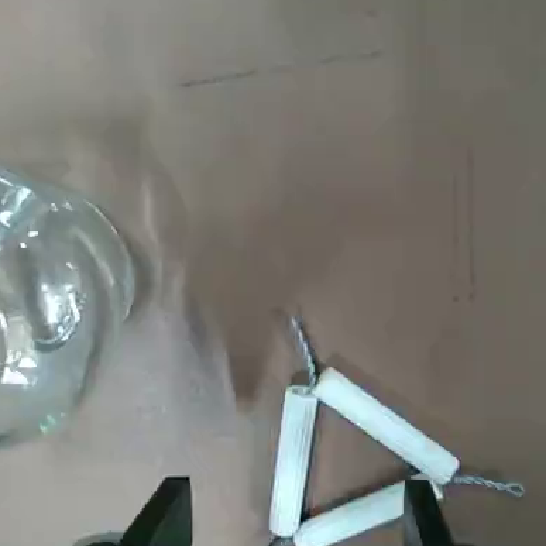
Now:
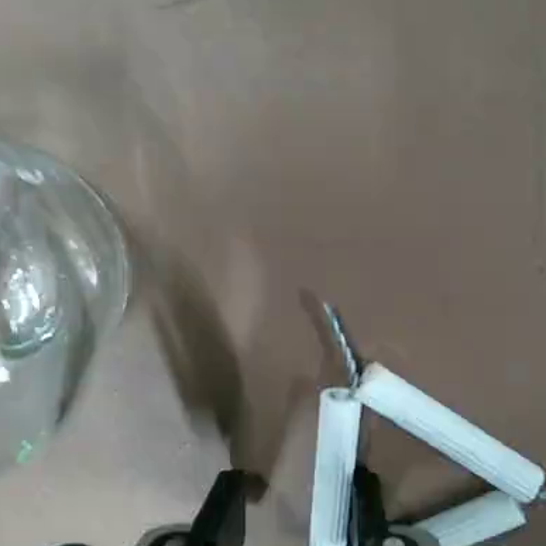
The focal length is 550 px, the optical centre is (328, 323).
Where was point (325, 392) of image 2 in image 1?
[289, 390]
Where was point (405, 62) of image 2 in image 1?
[358, 141]
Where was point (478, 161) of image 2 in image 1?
[412, 217]
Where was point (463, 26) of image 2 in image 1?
[402, 118]
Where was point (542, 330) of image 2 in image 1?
[458, 348]
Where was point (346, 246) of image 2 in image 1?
[308, 276]
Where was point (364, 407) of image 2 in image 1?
[320, 402]
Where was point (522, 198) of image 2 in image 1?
[444, 246]
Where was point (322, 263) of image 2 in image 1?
[289, 288]
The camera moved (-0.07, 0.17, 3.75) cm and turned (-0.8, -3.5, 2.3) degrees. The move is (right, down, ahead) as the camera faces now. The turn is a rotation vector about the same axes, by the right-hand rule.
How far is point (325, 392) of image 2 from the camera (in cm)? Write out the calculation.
Match in image 1: (289, 390)
Lens distortion: small
Corrected for the turn = (289, 390) rotated by (0.8, 3.5, -2.3) degrees = (325, 383)
Parallax in y = 383 - 392 = -9 px, too small to triangulate
Depth ≈ 14.7 cm
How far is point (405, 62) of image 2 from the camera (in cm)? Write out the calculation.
Match in image 1: (358, 141)
Lens distortion: small
Corrected for the turn = (358, 141) rotated by (0.8, 3.5, -2.3) degrees = (384, 130)
Parallax in y = 130 - 62 = 68 px
Pixels from centre = 130 - 323 = -193 px
Depth = (focal length · move down - pixels from centre · move ahead) / parallax = (550 · 0.17 - (-193) · 3.75) / 68 = (93.5 - (-723.75)) / 68 = 817.25 / 68 = 12.0 cm
